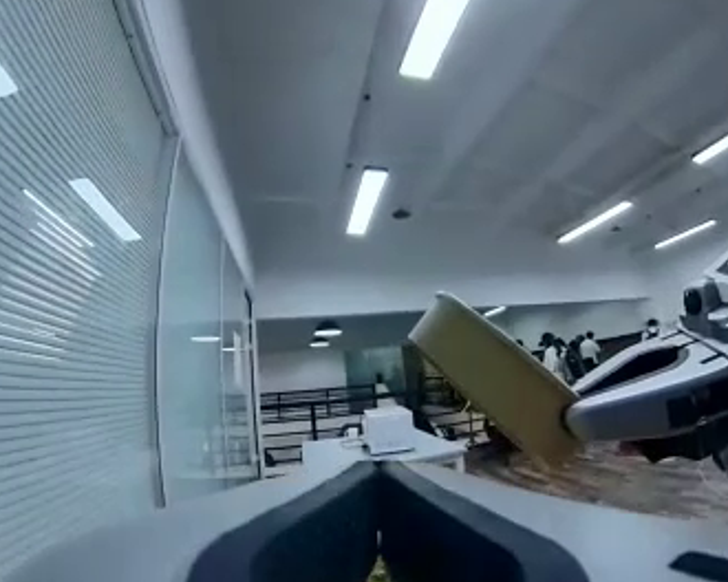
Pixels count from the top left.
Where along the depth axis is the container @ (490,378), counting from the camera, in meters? Around 0.208 meters.
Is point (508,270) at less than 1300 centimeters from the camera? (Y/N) Y.
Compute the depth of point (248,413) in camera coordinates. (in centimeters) Around 359.9 centimeters.
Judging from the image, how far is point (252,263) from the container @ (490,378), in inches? Around 183.6 inches.
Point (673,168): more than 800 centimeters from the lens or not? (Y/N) N.
